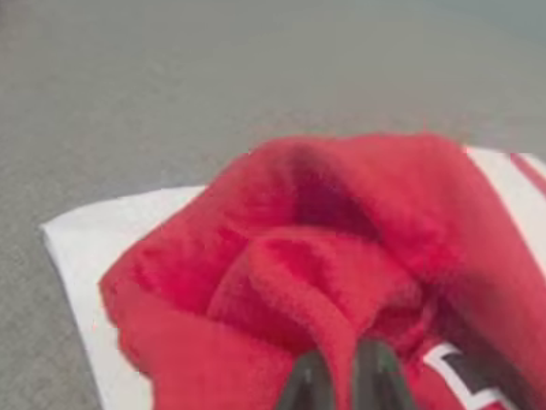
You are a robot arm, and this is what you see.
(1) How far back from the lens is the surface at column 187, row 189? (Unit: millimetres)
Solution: about 256 millimetres
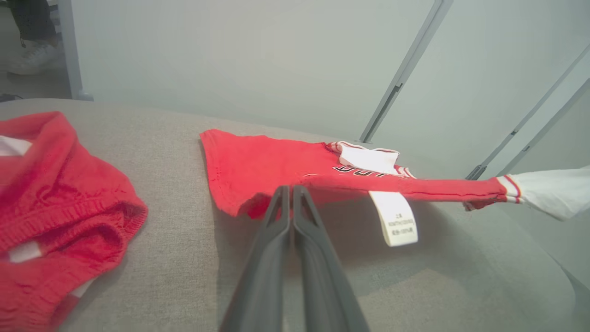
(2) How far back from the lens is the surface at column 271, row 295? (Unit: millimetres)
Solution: about 61 millimetres
